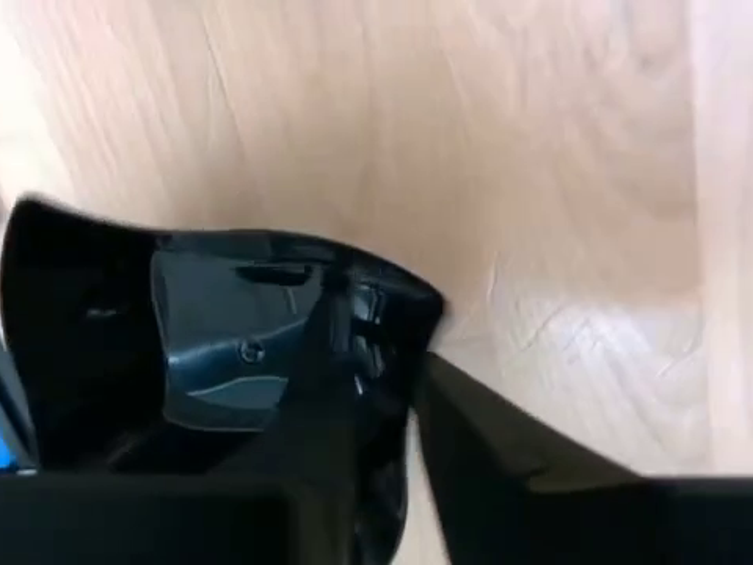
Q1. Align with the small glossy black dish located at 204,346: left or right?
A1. Left.

